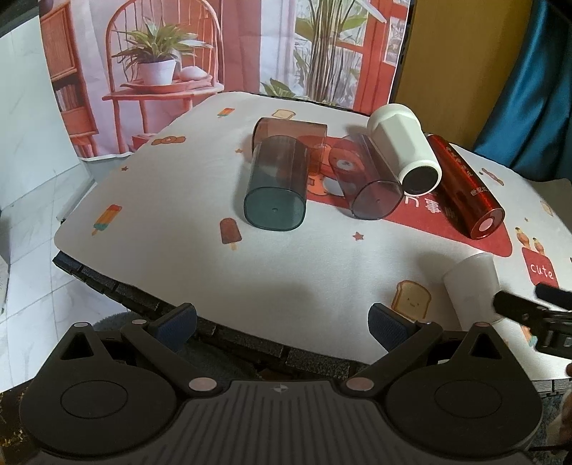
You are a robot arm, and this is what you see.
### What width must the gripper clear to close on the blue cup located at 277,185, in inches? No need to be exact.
2 in.

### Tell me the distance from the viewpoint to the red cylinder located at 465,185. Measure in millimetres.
305 mm.

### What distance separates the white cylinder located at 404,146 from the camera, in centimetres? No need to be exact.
32 cm.

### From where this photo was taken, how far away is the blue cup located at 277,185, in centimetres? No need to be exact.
25 cm.

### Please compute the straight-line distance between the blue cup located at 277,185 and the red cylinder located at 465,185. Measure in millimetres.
271 mm.

